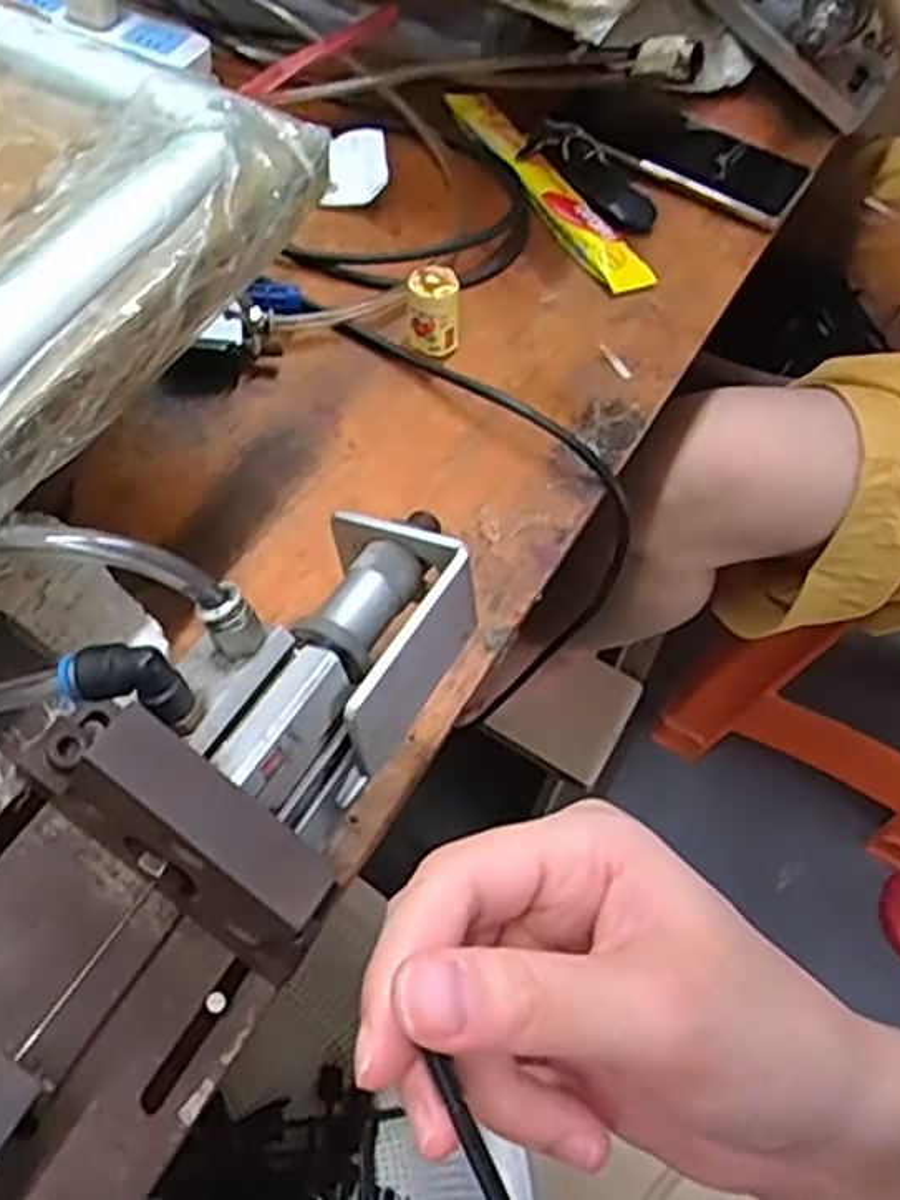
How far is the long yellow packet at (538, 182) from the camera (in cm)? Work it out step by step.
Edges: (452, 93), (639, 292)
Real span ≈ 16.9 cm
Apparent span = sqrt((639 - 452)^2 + (292 - 93)^2) = 273 px
Focal length ≈ 940 px
Distance from the camera = focal length * real span / apparent span = 940 * 16.9 / 273 = 58.2 cm
